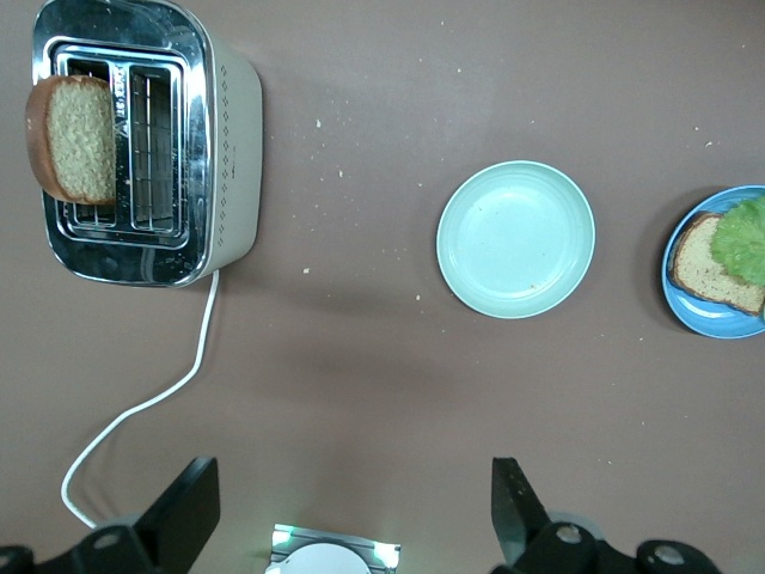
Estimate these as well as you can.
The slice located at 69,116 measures 7 centimetres across.
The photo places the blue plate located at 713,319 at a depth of 61 centimetres.
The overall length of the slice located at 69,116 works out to 10 centimetres.
